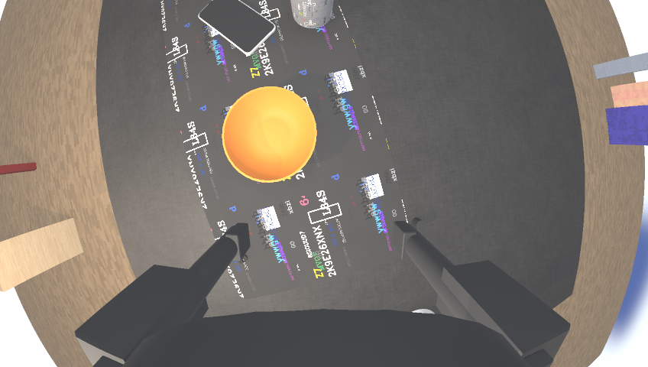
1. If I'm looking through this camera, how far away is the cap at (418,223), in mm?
390 mm
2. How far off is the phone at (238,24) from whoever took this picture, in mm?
355 mm
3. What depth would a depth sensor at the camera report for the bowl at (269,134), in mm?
383 mm
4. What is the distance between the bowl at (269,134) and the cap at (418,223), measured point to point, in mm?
278 mm
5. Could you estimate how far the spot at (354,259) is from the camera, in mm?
415 mm
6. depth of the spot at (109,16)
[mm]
340 mm
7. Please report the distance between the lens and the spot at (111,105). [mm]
368 mm
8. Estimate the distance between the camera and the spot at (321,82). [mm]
380 mm
